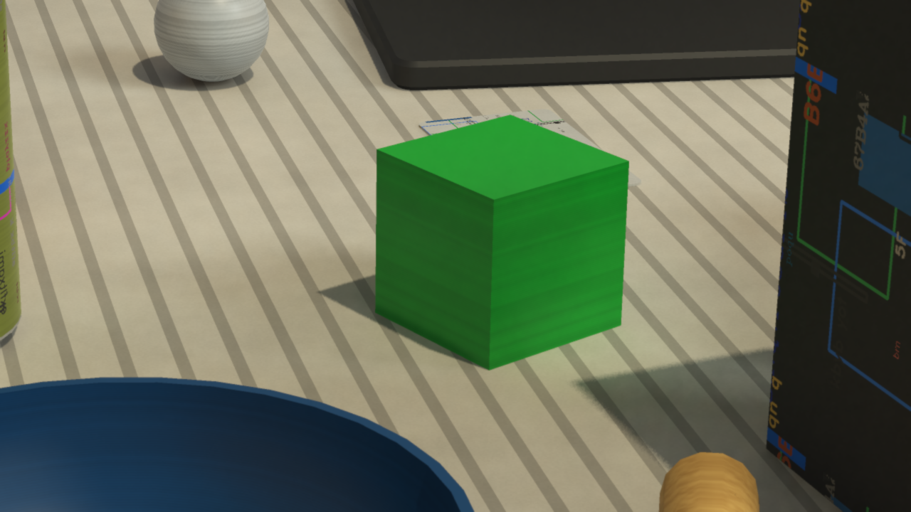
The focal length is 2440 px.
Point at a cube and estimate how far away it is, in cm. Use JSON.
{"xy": [500, 239], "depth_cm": 70.1}
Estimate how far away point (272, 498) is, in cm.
58.4
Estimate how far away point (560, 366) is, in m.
0.72
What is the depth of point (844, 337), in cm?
62.4
